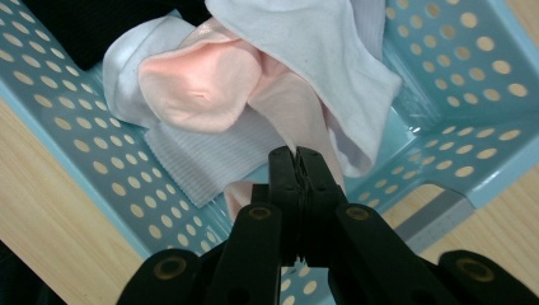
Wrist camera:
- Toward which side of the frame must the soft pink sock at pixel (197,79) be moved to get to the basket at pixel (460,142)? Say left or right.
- right
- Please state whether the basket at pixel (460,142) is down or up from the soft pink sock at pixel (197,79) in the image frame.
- down
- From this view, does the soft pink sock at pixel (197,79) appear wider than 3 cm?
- yes
